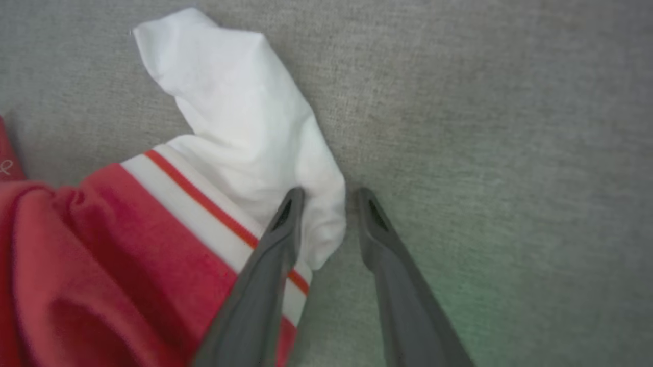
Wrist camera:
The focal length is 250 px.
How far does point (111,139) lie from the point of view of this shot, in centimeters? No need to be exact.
Approximately 11 centimeters.

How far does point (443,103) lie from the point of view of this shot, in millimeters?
That's 83 millimeters.

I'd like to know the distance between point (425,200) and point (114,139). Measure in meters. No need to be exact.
They're about 0.13 meters apart.

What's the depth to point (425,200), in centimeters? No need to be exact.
Its depth is about 9 centimeters.

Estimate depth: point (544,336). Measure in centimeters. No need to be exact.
Estimated at 8 centimeters.

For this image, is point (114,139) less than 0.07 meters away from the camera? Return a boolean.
false

